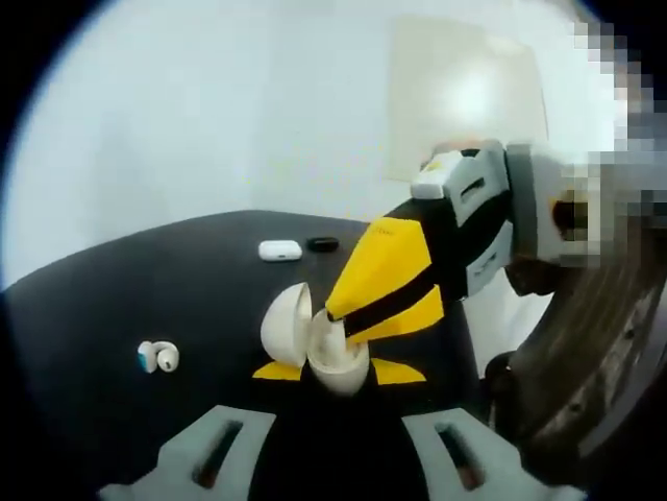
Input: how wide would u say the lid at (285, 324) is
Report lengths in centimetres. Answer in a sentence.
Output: The span of the lid at (285, 324) from edge to edge is 2.0 centimetres.
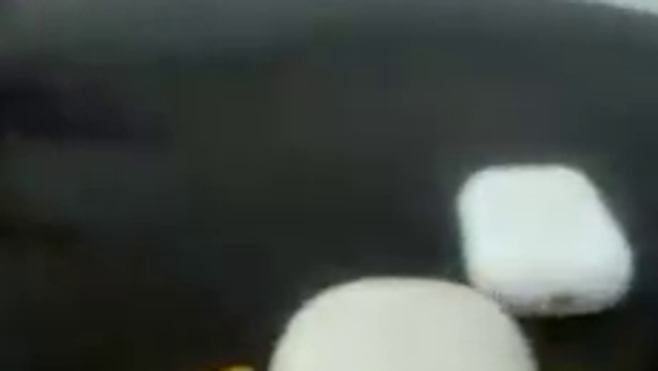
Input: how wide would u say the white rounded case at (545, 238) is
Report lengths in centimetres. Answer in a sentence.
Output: The span of the white rounded case at (545, 238) from edge to edge is 4.5 centimetres.
